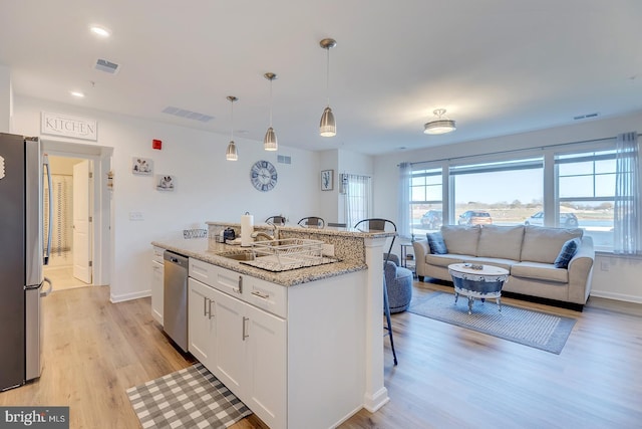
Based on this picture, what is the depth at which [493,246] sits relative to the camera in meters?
4.83

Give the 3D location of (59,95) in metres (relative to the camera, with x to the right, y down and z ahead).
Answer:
(-2.96, -1.34, 3.31)

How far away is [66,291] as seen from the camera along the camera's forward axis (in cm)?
438

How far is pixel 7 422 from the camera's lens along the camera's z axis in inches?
69.0

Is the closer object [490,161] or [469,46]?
[469,46]

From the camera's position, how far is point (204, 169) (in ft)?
15.6

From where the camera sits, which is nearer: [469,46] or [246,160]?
[469,46]

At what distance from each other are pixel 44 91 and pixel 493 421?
16.5 ft

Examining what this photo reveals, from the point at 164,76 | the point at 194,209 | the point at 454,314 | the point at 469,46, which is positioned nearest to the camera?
the point at 469,46

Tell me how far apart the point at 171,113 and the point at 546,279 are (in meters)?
5.38

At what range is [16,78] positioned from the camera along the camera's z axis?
9.43 feet

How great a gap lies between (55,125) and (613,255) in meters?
7.49

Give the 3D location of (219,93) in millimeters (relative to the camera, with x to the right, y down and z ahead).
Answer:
(-1134, -1341, 3262)

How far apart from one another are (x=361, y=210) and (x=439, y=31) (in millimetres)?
4848

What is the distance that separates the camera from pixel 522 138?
4.93 metres

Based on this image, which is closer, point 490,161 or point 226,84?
point 226,84

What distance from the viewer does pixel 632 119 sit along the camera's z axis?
158 inches

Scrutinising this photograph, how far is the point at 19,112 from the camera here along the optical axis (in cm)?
329

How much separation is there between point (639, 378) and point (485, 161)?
390 cm

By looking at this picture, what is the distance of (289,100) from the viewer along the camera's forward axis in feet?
11.4

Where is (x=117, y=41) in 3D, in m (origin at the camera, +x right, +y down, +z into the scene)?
(-1.56, -1.32, 2.24)

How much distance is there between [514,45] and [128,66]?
3.26 metres

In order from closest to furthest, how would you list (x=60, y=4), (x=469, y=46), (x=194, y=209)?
1. (x=60, y=4)
2. (x=469, y=46)
3. (x=194, y=209)
